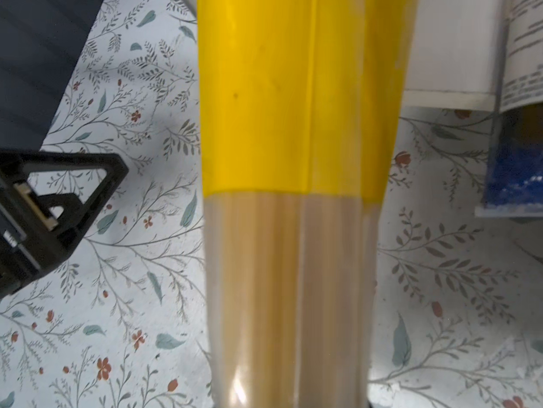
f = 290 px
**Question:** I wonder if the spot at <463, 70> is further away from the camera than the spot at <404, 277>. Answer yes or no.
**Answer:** No

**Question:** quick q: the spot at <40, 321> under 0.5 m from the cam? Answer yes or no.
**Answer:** Yes

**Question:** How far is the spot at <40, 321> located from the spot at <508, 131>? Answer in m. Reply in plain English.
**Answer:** The distance is about 0.445 m.

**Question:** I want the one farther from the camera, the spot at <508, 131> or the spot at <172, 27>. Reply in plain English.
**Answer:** The spot at <172, 27> is the farther one.

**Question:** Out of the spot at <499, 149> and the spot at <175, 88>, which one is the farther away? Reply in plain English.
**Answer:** I think the spot at <175, 88>.

